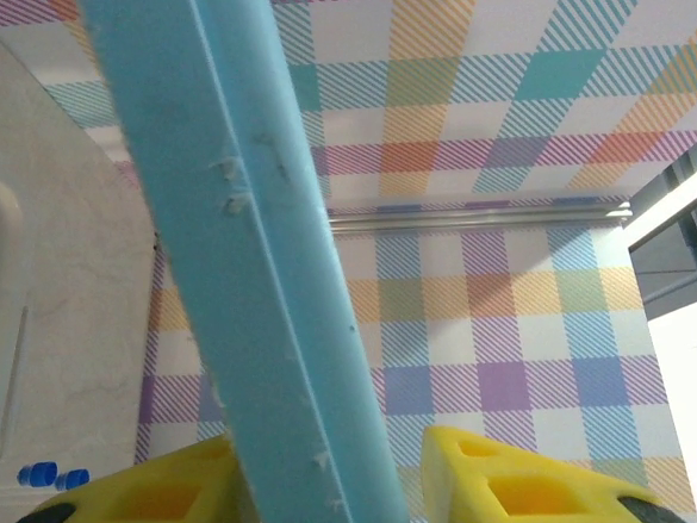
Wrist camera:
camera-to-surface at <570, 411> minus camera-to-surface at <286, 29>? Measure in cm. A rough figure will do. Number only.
33
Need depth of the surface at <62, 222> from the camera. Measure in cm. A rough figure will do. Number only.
59
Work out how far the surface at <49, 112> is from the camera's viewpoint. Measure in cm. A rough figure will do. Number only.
58
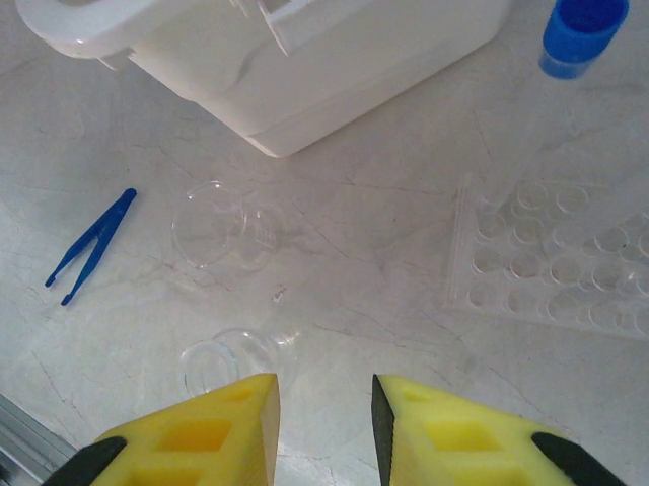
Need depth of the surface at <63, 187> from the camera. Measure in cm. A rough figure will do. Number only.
34
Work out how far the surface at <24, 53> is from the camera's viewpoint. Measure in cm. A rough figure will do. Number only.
39
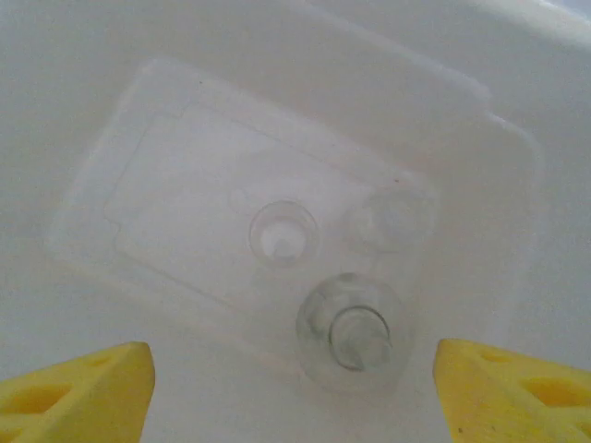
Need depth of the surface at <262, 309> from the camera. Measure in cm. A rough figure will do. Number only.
28
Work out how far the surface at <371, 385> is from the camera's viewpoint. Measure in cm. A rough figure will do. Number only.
28
